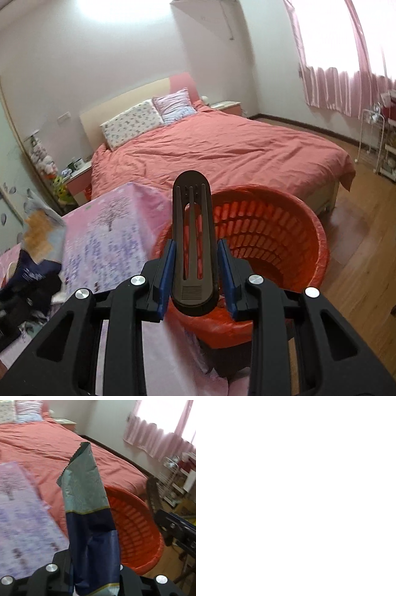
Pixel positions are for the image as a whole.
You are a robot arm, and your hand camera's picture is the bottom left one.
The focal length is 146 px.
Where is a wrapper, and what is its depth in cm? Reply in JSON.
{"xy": [90, 521], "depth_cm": 8.2}
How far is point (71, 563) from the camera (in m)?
0.082
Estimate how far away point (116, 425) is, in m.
2.384
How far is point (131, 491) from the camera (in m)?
0.981
